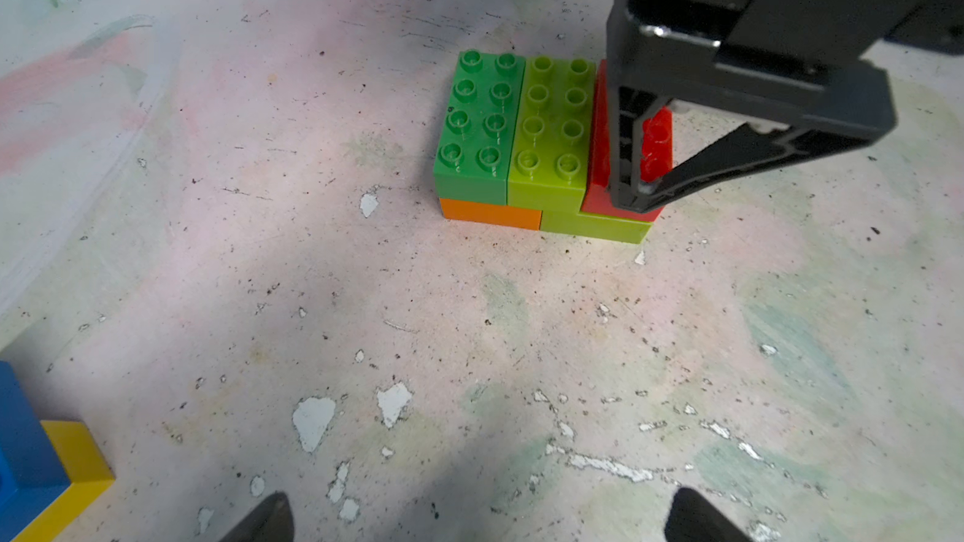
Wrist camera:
Would the lime-green studded plastic brick located at (553,132) remain out ahead of the end effector after it moves 0.07 m forward?
=> yes
how far sideways is the lime-green studded plastic brick located at (553,132) from the tool tip
Give it in meters. No need to be exact. Number only. Use signs: + is right.
=> +0.03
How far do the fingertips need to slide left or right to match up with the lime brick located at (577,224) (meters)? No need to be exact. Number only. Count right as positive.
=> +0.04
Gripper needs to go left or right to reach the orange brick located at (459,211)?
=> left
How far ahead, along the approach direction, is the lime brick located at (577,224) from the gripper fingers (meters)? No need to be exact. Number only.
=> 0.11
Robot, how far forward along the gripper's pointing direction is the orange brick located at (459,211) from your fingertips (meters)? No need to be exact. Number only.
=> 0.12
